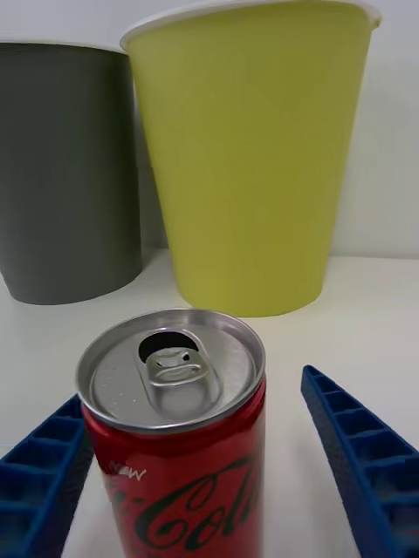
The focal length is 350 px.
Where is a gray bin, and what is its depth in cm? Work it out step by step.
Pixel: (65, 166)
Edges: (70, 46), (70, 301)
Size in pixels = 301 - 46 = 255 px
Physical size ≈ 22.7 cm
Distance from the camera = focal length * physical size / size in pixels = 350 * 22.7 / 255 = 31.2 cm
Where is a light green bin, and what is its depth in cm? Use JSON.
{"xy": [248, 157], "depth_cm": 24.4}
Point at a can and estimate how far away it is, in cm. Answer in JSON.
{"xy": [174, 427], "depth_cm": 7.6}
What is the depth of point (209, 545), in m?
0.09
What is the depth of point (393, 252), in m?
0.42
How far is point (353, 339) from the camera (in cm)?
27.2
